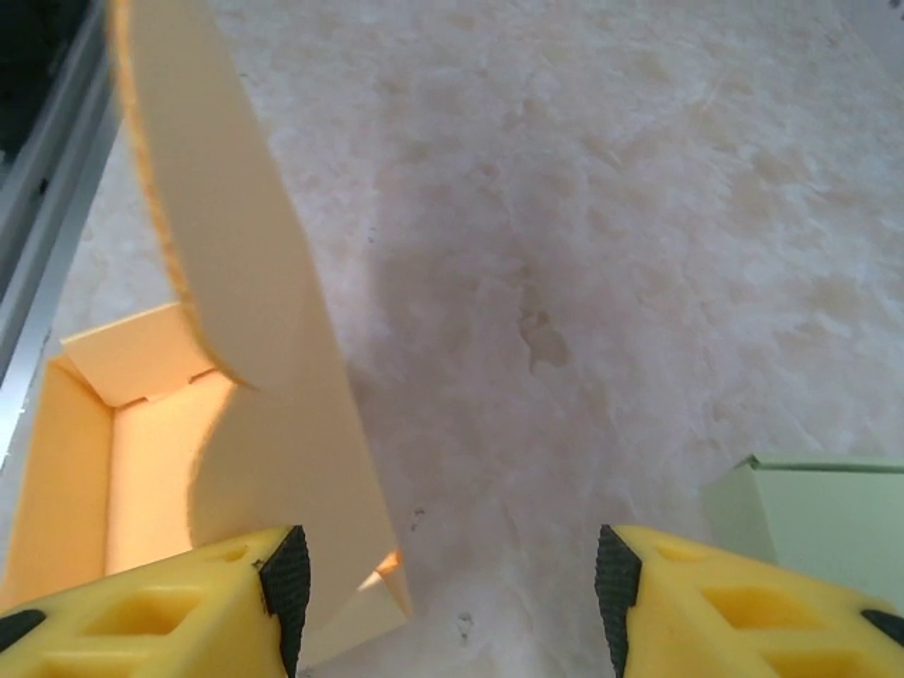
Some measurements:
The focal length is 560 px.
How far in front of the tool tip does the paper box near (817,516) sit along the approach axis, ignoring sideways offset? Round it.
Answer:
About 0.12 m along the axis.
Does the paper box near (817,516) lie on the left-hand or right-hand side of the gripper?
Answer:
The answer is right.
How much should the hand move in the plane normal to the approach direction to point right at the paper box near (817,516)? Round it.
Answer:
It's 0.17 m right and 0.11 m down.
